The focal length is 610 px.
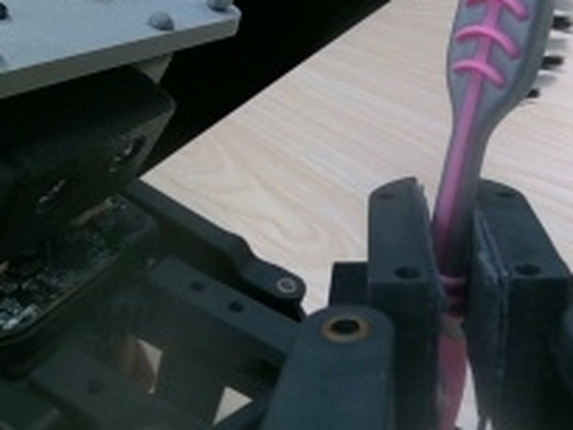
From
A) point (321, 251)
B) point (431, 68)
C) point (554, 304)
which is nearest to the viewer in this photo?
point (554, 304)

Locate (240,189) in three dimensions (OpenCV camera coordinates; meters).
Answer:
(-0.033, -0.019, 0.474)

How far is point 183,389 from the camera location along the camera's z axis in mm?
162

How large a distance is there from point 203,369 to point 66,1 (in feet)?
0.288

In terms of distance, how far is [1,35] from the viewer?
4.05 inches

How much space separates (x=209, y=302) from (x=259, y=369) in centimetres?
2.0

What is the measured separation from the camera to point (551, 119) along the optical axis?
383 mm

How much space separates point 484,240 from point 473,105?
0.064ft

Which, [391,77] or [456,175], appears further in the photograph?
[391,77]

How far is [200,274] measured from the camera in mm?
152

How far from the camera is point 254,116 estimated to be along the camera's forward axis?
21.53 inches

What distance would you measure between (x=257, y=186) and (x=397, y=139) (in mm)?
111

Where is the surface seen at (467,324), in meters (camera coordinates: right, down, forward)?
(0.028, 0.017, 0.092)

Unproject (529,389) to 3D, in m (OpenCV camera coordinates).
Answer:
(0.032, 0.023, 0.076)

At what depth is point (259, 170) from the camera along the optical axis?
482 mm

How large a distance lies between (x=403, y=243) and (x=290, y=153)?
1.315ft

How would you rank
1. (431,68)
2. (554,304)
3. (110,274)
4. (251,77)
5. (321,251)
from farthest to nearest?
(251,77), (431,68), (321,251), (110,274), (554,304)

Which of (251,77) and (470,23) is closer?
(470,23)

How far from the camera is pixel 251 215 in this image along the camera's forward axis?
0.445 m

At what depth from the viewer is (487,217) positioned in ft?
0.289

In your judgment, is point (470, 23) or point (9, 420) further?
point (9, 420)

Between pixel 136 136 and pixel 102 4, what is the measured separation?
2.6 centimetres

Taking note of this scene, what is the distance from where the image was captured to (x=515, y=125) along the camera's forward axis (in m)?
0.393
